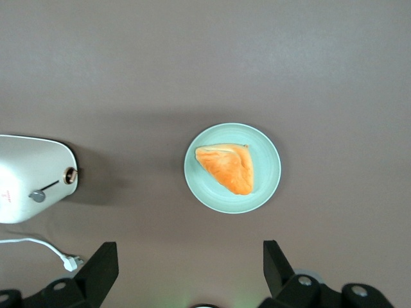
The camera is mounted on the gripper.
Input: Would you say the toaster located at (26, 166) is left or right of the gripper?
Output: Left
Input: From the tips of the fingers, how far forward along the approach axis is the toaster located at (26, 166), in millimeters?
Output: 296 mm
